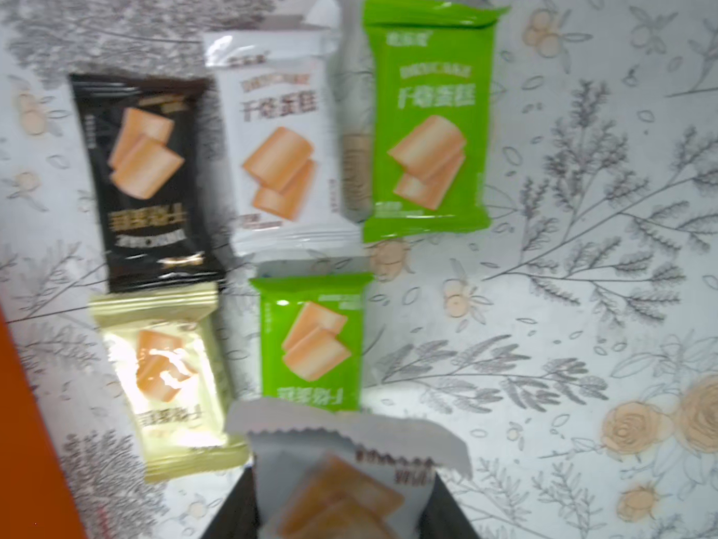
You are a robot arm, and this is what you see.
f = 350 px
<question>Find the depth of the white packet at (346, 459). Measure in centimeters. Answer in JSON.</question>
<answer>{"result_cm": 7.3}</answer>
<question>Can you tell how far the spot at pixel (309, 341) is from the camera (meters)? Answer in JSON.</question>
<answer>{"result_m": 0.146}</answer>
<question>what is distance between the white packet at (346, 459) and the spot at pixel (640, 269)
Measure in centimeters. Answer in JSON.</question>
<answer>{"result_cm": 16.2}</answer>
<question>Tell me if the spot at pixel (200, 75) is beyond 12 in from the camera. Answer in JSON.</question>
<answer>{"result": false}</answer>
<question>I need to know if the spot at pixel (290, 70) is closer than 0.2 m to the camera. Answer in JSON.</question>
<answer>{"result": true}</answer>
